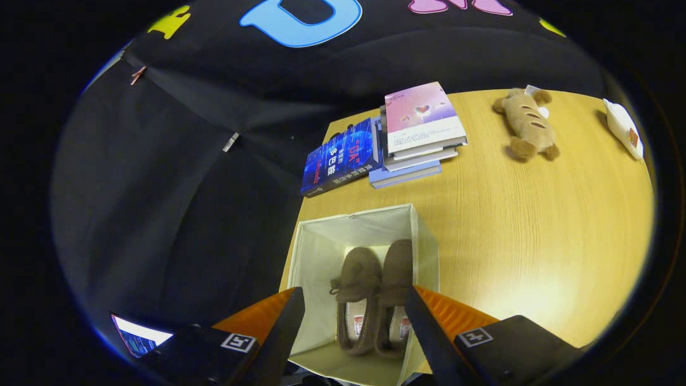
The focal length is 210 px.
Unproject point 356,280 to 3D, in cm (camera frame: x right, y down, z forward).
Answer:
(2.3, 17.3, 33.1)

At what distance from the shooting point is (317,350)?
270mm

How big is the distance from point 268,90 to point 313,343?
92.1 centimetres

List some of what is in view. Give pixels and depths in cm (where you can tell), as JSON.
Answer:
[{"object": "cream fabric storage box", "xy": [318, 257], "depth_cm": 34.1}, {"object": "tan plush toy", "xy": [527, 131]}, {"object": "blue book", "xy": [340, 159], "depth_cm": 53.7}]

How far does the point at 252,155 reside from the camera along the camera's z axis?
93.1 centimetres

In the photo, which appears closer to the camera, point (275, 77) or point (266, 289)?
point (275, 77)

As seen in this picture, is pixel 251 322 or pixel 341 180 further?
pixel 341 180

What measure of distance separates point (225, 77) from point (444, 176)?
888 millimetres

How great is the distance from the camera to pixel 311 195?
0.610 metres

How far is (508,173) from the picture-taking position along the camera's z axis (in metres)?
0.317

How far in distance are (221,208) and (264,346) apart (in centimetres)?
87.8

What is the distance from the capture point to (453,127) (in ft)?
1.115

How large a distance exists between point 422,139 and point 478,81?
39.4cm

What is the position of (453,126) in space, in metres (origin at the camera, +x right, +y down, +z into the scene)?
(0.208, -0.151, 0.342)

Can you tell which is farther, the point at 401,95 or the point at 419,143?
the point at 401,95

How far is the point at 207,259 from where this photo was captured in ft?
2.293

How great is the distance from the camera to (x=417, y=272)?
192mm

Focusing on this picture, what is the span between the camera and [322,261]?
0.347 meters
